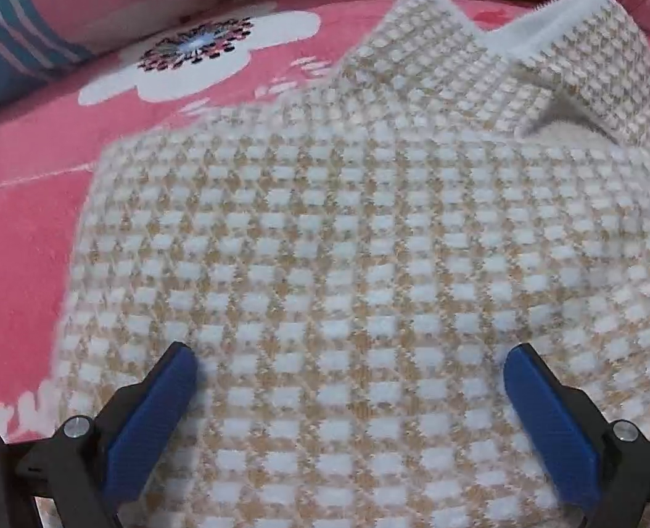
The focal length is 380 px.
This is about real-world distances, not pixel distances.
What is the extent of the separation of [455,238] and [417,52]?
132 mm

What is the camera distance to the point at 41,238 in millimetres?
172

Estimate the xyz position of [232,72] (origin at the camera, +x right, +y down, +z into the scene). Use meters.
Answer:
(-0.077, -0.155, 0.275)

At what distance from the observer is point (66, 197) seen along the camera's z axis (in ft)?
0.64

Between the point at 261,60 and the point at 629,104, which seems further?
the point at 261,60

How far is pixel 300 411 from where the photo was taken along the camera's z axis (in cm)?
10.5

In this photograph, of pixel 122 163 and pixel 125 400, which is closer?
pixel 125 400

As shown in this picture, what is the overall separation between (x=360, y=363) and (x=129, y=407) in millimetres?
67

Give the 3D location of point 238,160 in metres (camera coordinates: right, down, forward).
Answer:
(-0.037, -0.044, 0.155)

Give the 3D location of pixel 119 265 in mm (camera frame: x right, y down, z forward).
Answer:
(-81, 1, 134)

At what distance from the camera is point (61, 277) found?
0.503 feet

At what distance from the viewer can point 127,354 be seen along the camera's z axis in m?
0.11

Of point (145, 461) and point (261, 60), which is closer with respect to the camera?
point (145, 461)

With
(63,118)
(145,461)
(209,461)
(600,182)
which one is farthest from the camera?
(63,118)

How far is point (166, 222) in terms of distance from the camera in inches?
5.57

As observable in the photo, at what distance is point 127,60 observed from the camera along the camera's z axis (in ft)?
1.12

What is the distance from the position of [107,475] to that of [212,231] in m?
0.10

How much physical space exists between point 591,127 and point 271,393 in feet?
0.77

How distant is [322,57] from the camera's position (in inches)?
10.74

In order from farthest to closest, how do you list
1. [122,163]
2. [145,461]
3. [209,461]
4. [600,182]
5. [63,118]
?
[63,118] > [122,163] > [600,182] > [209,461] > [145,461]

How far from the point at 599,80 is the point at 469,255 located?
0.575 feet

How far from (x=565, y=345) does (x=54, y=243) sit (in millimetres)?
238

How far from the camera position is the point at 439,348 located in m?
0.11
